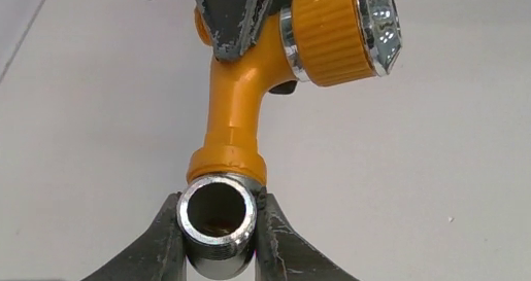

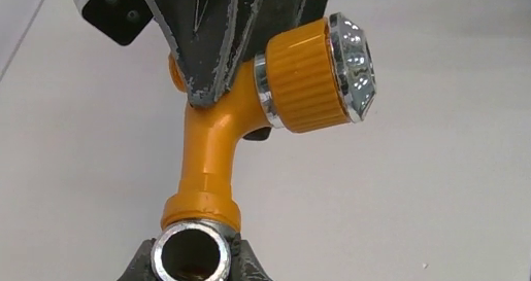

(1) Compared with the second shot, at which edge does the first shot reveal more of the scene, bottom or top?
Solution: Bottom.
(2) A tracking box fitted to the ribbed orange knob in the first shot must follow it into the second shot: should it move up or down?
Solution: Down.
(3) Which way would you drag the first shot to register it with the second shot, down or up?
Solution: Down.
